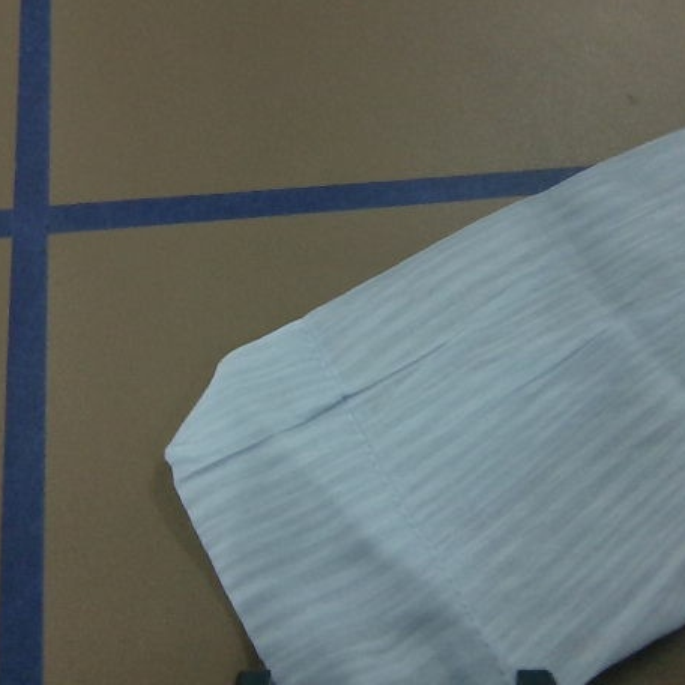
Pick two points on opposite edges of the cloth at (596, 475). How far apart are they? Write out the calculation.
Physical size ≈ 12.1 cm
Opposite edges: (472, 226), (673, 628)
Apparent size = √((673 - 472)² + (628 - 226)²) = 449 px
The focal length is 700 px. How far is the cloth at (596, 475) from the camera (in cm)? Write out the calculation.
Distance from the camera = focal length × physical size / apparent size = 700 × 12.1 / 449 = 18.9 cm
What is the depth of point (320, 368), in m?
0.192
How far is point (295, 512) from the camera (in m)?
0.175
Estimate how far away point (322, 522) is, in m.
0.174
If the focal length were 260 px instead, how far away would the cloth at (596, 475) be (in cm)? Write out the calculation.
Distance from the camera = focal length × physical size / apparent size = 260 × 12.1 / 449 = 7.0 cm
